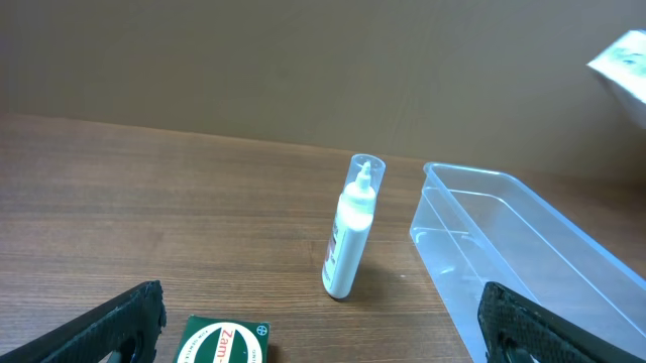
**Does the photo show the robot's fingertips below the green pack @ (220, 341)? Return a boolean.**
false

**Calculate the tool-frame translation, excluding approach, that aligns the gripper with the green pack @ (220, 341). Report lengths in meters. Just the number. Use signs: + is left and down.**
0.072, 0.128

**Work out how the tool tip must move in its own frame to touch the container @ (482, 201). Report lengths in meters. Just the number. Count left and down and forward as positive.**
-0.206, 0.136, 0.298

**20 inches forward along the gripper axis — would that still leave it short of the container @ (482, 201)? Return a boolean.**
false

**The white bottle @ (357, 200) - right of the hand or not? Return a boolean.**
true

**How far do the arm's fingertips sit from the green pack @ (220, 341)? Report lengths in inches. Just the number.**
6.7

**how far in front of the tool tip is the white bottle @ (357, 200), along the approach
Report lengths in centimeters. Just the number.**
17.0

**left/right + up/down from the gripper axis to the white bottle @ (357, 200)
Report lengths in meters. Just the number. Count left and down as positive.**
-0.029, 0.062

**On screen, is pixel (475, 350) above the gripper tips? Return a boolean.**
false

